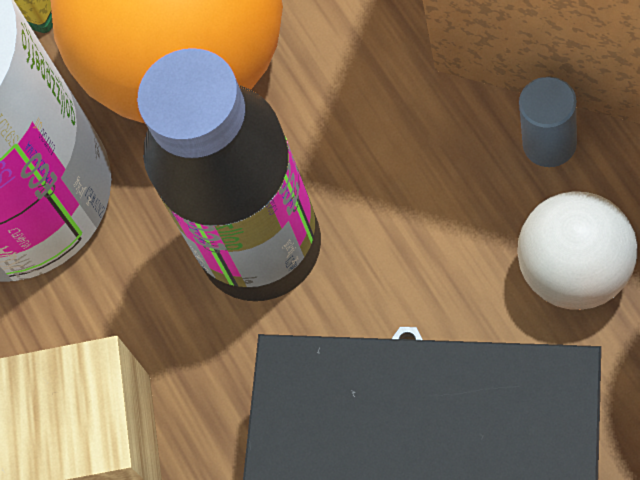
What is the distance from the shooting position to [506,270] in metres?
0.59

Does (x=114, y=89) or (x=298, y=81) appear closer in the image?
(x=114, y=89)

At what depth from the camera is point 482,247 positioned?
0.59m

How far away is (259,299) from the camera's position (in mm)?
594

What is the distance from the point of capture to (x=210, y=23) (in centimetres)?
56.6

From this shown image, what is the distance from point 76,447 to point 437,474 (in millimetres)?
117

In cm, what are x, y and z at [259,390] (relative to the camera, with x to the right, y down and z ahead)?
(-1.9, 4.8, 52.9)

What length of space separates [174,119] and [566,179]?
0.549 feet

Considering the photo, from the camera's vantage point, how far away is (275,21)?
0.59 m

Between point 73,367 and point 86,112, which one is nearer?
point 73,367

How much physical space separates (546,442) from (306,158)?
6.22 inches

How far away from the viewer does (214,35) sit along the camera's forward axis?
0.57m

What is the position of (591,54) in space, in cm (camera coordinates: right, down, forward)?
(9.2, -6.3, 56.5)

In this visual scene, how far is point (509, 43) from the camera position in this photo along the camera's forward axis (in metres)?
0.58

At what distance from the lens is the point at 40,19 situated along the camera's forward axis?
0.64 meters

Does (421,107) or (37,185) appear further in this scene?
(421,107)

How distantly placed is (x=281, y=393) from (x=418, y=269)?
88mm
